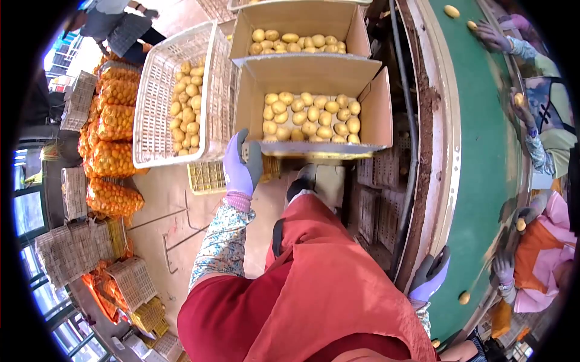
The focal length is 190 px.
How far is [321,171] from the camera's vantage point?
4.181ft

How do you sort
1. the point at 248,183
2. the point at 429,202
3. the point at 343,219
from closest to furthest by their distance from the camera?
the point at 248,183, the point at 429,202, the point at 343,219

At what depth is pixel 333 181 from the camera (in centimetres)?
123.0

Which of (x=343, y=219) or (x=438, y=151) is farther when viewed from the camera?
(x=343, y=219)

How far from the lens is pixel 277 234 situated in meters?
0.509

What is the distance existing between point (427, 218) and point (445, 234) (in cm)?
10.6

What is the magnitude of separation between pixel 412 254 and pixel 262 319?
1.543 ft

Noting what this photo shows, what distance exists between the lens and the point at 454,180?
0.290 metres

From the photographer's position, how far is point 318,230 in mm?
440

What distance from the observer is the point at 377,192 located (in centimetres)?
107.3

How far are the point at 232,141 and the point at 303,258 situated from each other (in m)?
0.254

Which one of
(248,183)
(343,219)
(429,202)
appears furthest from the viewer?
(343,219)

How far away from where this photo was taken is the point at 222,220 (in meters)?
0.314

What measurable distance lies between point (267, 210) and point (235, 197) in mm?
1042

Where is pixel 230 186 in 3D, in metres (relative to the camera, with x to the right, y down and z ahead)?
(-0.132, -0.004, 0.342)

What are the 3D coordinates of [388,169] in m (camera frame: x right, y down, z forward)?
(0.440, -0.095, 0.841)

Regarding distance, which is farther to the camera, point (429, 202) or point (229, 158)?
point (429, 202)

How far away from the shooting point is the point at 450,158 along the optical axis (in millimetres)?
286

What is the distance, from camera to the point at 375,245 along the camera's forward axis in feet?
3.432

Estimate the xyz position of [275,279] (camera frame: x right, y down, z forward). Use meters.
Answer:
(-0.032, 0.122, 0.227)

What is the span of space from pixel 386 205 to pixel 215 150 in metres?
0.894

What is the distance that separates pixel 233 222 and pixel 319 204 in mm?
435
